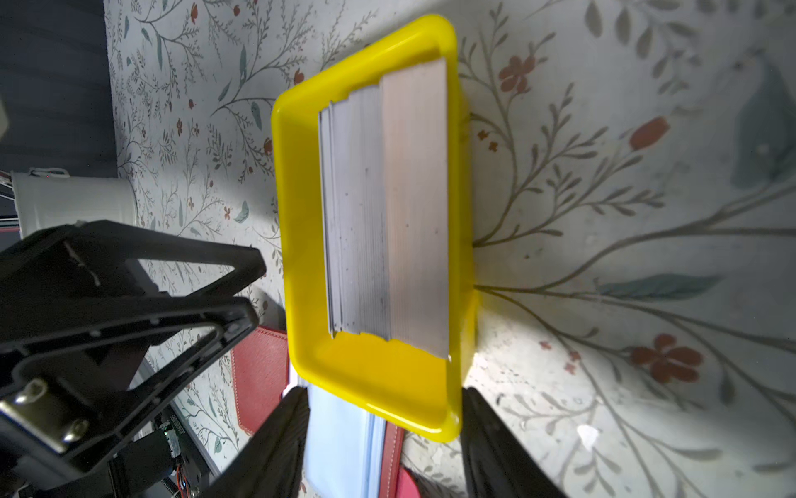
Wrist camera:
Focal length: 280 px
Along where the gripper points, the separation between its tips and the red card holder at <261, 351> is 10 cm.
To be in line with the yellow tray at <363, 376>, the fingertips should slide 1 cm to the left.
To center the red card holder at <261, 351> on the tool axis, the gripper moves 10 cm to the left and 8 cm down.
